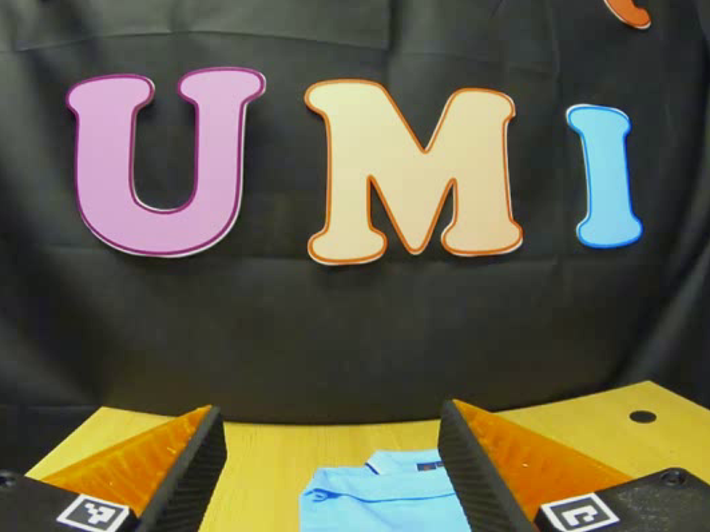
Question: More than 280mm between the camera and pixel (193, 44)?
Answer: yes

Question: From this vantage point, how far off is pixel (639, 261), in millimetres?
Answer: ~679mm

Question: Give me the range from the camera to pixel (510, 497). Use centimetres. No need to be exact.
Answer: ~8cm

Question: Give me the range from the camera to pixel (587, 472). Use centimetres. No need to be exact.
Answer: ~9cm

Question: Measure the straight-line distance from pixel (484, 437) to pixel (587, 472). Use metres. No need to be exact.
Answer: ~0.04m

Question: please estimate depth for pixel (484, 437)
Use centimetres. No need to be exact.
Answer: ~12cm

